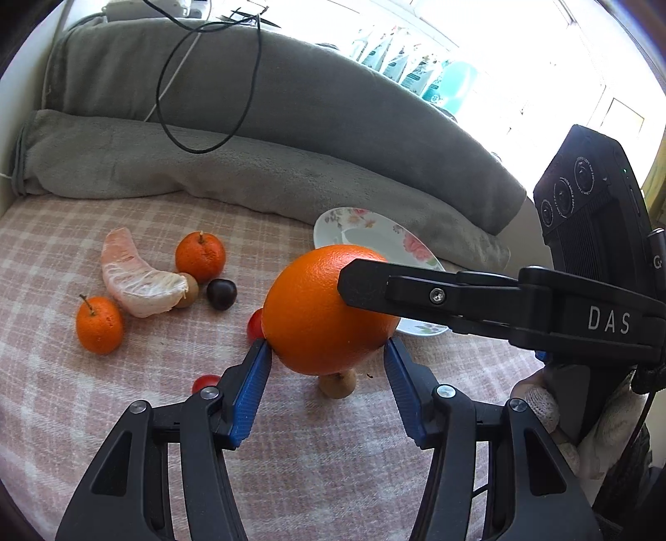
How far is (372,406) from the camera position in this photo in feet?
0.583

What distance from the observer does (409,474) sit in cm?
14.3

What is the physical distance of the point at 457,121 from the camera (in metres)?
0.353

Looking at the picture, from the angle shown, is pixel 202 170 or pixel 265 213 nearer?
pixel 202 170

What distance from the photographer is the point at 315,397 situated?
0.167 meters

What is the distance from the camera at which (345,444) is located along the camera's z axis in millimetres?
147

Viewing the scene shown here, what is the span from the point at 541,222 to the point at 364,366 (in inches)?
6.98

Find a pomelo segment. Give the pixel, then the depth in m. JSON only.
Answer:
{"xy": [137, 279], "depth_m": 0.136}

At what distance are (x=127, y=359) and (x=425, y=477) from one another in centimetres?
23.3

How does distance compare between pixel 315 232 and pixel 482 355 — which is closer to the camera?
pixel 315 232

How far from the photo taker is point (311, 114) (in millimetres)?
248

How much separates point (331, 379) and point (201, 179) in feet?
0.736

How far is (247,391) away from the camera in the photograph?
81 millimetres

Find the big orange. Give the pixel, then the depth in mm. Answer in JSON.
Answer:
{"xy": [325, 308], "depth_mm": 104}

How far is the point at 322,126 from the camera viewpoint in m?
0.262

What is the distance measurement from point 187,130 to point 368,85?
204 mm

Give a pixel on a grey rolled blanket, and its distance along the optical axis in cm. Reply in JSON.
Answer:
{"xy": [249, 174], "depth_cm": 23.8}

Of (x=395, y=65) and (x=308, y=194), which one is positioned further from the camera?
(x=395, y=65)

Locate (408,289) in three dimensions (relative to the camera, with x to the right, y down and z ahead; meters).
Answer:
(0.027, 0.004, 0.082)

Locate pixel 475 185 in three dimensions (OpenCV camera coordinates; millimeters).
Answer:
(246, -152, 357)

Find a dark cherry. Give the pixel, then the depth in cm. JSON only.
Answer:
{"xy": [221, 294], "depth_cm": 17.5}
